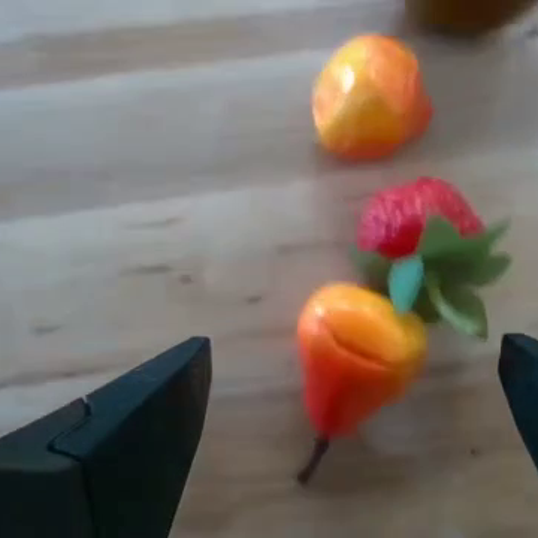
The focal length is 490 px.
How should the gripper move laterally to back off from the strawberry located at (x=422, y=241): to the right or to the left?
left

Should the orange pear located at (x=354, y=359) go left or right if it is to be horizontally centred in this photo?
left

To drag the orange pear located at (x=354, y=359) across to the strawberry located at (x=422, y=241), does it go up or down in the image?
up

